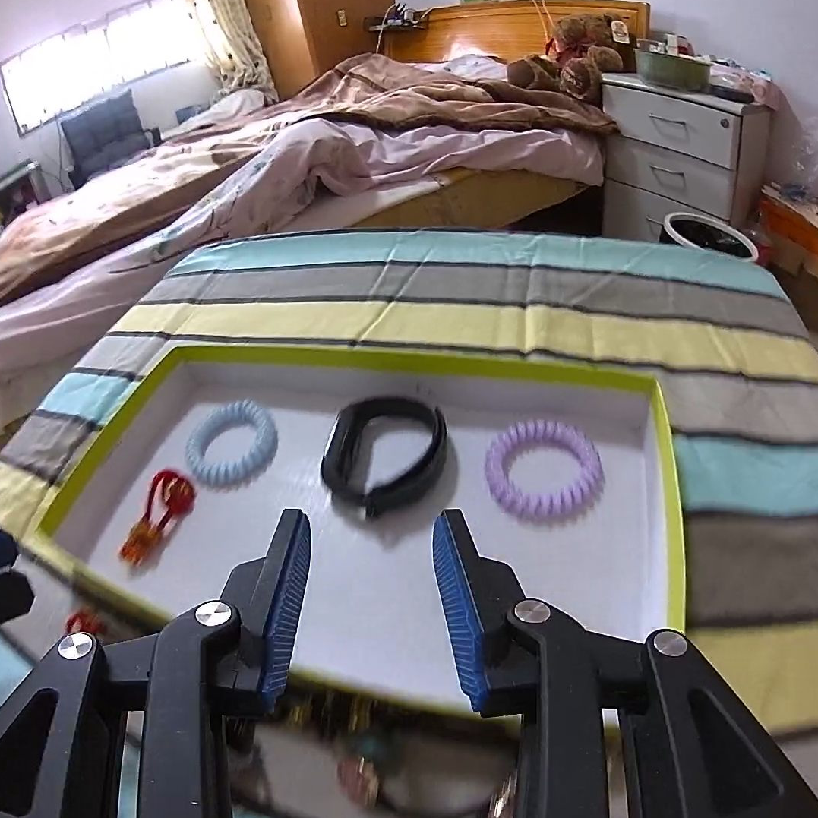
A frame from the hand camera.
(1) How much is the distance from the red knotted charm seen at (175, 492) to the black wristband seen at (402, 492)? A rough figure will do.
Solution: 12 cm
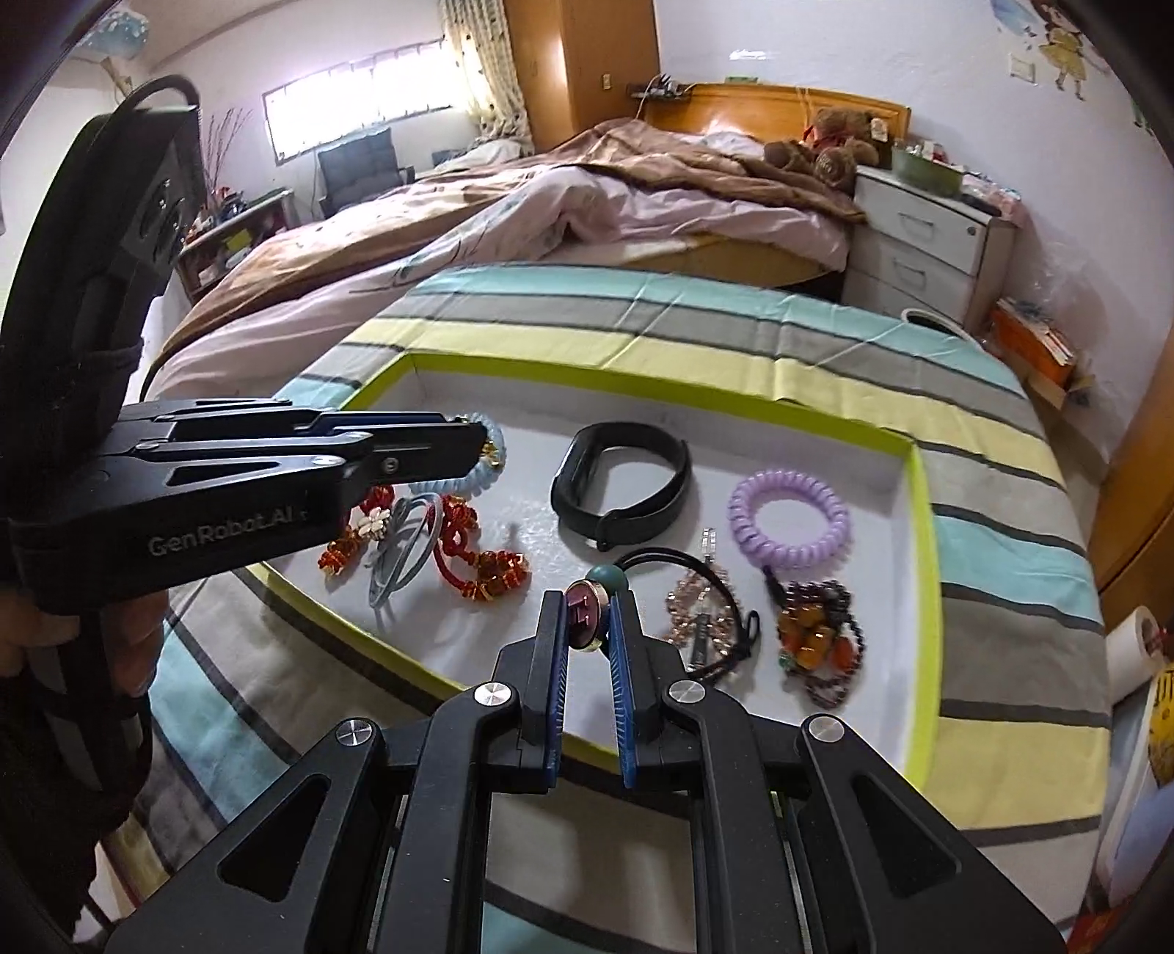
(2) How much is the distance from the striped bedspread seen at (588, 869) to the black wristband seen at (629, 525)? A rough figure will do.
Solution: 12 cm
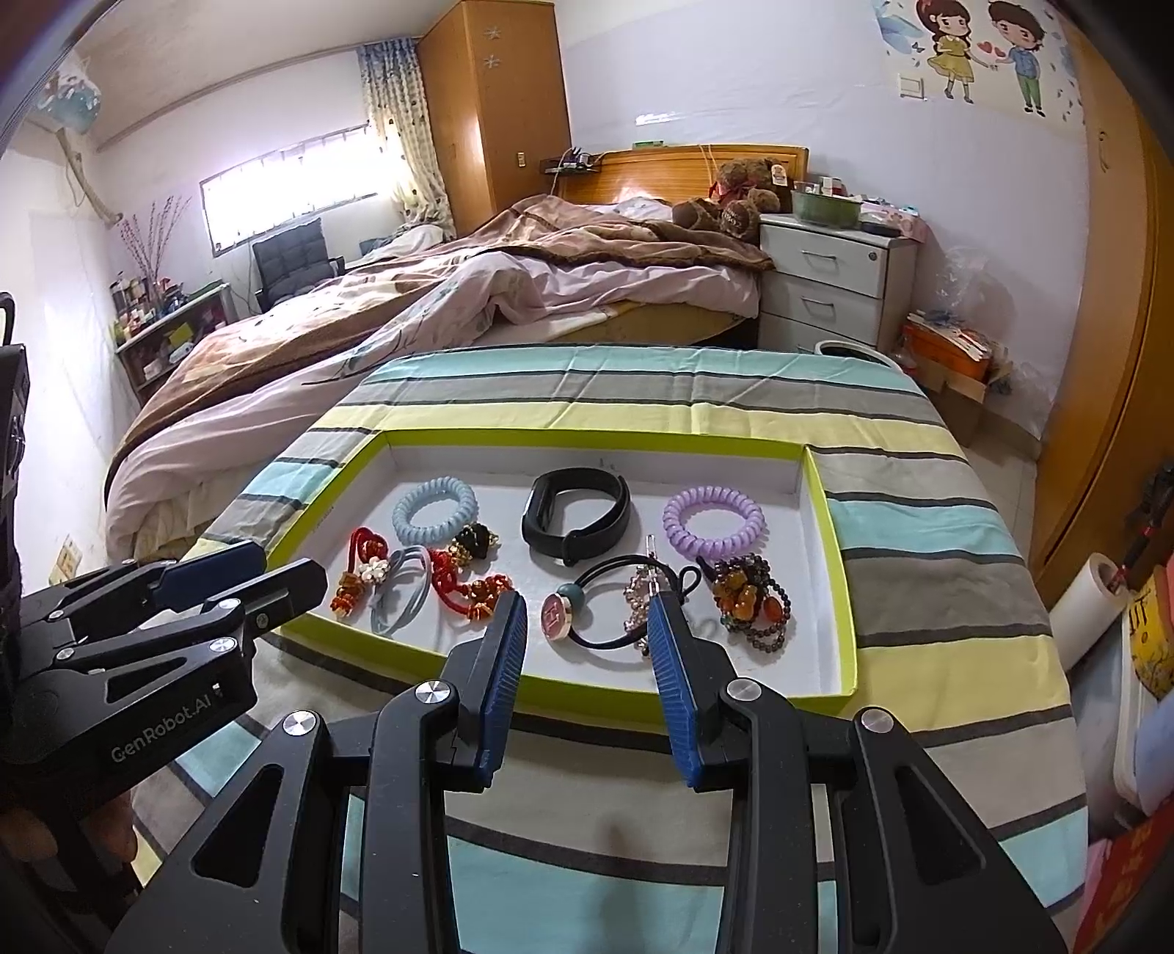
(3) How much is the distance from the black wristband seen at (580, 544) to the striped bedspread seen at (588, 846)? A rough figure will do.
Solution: 14 cm
